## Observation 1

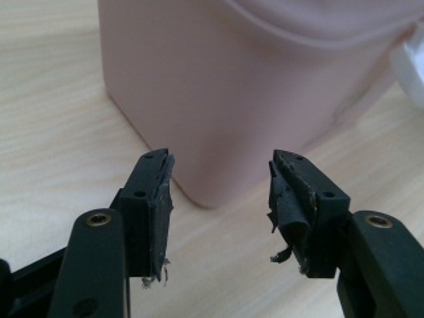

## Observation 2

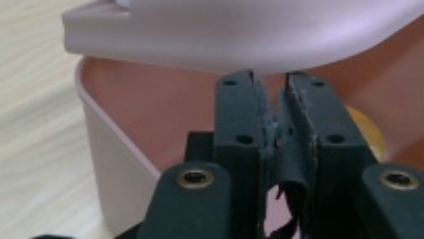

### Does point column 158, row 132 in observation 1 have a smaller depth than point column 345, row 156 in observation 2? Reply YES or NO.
NO

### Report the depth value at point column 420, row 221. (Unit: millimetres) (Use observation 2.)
61

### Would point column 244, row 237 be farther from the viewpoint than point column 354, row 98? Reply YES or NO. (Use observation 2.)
NO

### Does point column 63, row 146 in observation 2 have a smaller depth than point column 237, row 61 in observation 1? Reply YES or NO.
NO

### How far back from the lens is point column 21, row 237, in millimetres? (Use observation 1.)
152

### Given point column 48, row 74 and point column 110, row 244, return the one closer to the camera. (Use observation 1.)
point column 110, row 244

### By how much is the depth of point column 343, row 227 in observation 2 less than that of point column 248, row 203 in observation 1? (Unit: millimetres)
122

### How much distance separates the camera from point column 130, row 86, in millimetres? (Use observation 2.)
267

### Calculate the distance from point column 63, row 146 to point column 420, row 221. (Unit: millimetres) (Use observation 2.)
312

